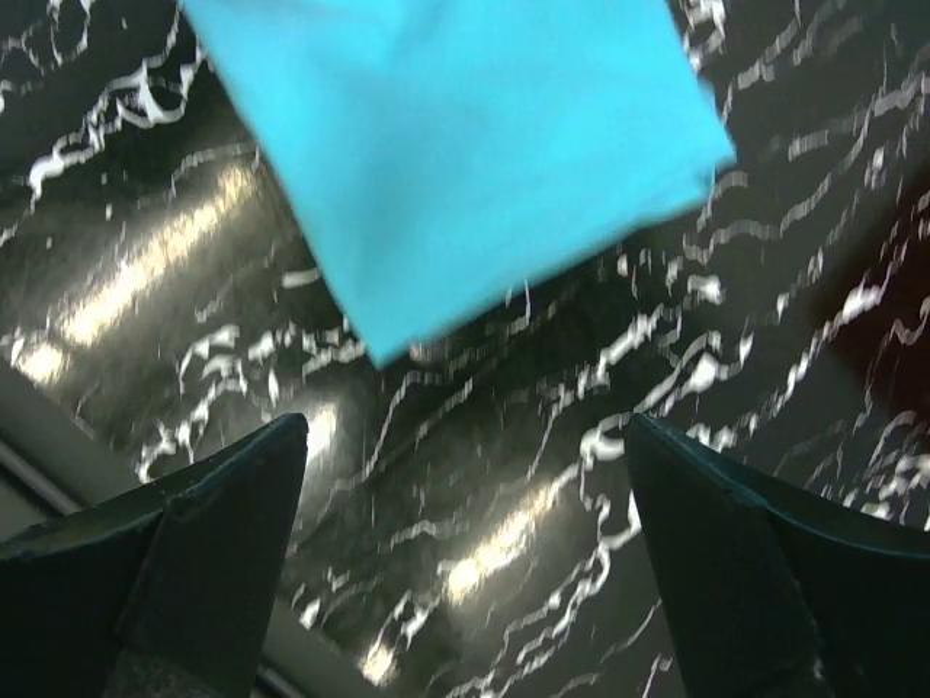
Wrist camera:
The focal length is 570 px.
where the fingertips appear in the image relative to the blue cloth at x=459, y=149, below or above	below
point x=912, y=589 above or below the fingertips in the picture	below
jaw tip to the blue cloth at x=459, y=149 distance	17.3 centimetres
